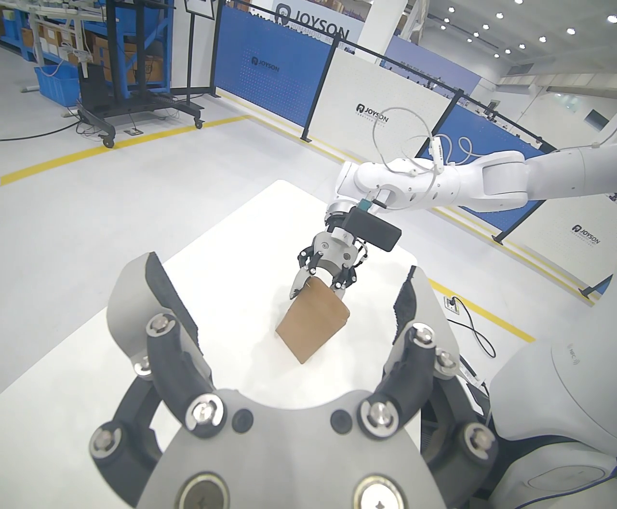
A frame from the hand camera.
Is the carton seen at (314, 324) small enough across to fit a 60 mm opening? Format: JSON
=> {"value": false}
